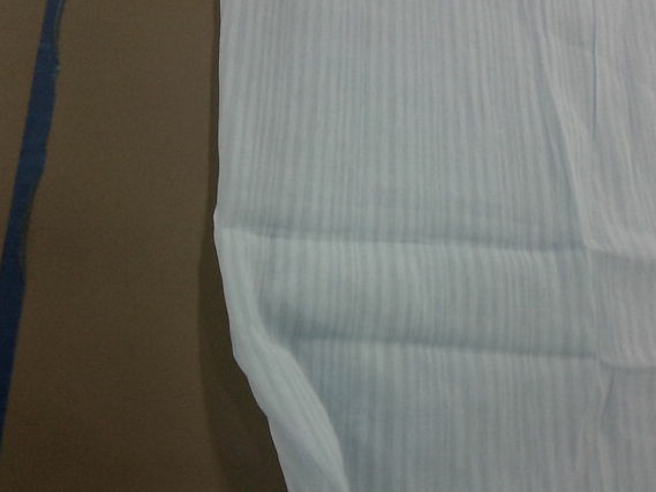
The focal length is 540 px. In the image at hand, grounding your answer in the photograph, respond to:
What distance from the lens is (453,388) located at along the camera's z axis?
0.646ft

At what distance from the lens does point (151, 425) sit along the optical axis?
7.11 inches

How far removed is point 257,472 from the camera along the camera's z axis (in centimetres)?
18.0

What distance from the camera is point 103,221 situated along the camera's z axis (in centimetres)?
20.1

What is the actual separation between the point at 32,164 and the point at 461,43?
18.9 centimetres

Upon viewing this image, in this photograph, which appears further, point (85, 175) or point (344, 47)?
point (344, 47)

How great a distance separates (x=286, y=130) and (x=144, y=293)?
8.6cm

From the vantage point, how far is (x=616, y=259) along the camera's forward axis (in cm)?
22.0

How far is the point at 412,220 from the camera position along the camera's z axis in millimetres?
216

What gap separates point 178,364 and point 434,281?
100 millimetres

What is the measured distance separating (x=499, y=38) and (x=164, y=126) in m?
0.156

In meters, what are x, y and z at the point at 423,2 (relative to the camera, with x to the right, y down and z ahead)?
(0.044, -0.112, 0.249)

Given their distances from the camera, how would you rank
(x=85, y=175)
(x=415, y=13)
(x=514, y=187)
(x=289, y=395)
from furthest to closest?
(x=415, y=13) > (x=514, y=187) > (x=85, y=175) > (x=289, y=395)

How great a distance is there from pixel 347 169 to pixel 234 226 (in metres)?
0.052

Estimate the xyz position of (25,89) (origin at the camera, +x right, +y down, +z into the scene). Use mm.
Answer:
(-123, -64, 214)

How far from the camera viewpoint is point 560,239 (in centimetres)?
22.1

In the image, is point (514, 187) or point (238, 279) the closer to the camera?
point (238, 279)

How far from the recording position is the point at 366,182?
21.8 centimetres

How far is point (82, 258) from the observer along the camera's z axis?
0.195m

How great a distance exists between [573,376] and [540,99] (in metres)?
0.120

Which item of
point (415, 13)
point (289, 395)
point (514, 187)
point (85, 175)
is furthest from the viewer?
point (415, 13)

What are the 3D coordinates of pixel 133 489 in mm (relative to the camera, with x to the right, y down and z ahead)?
(-64, 80, 174)

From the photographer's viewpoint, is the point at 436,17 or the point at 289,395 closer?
the point at 289,395
